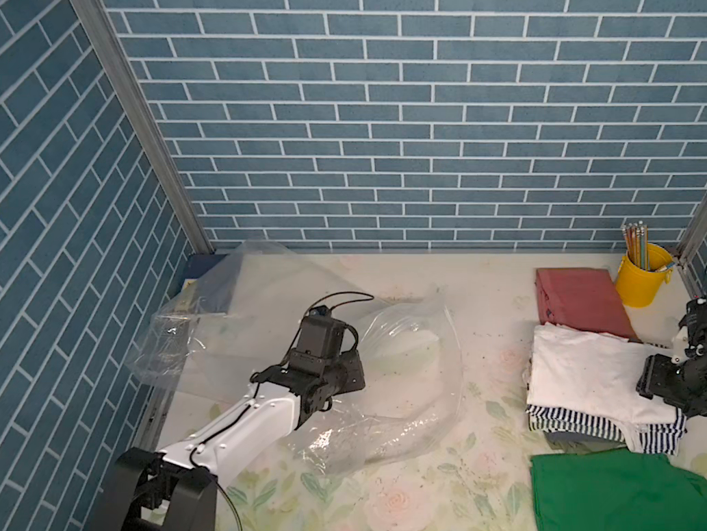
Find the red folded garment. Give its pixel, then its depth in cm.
(589, 299), 113.1 cm
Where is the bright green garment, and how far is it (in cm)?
(597, 505), 84.9 cm
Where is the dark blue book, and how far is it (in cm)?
(210, 280), 115.3 cm
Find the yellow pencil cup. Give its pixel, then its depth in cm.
(638, 289), 112.7 cm
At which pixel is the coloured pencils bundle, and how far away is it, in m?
(636, 233), 1.043 m
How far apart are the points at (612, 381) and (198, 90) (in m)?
0.94
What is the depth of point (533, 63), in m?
0.91
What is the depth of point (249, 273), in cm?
118.3
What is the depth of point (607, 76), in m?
0.93
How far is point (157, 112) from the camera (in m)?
0.98
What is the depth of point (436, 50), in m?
0.89
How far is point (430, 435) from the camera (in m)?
0.92
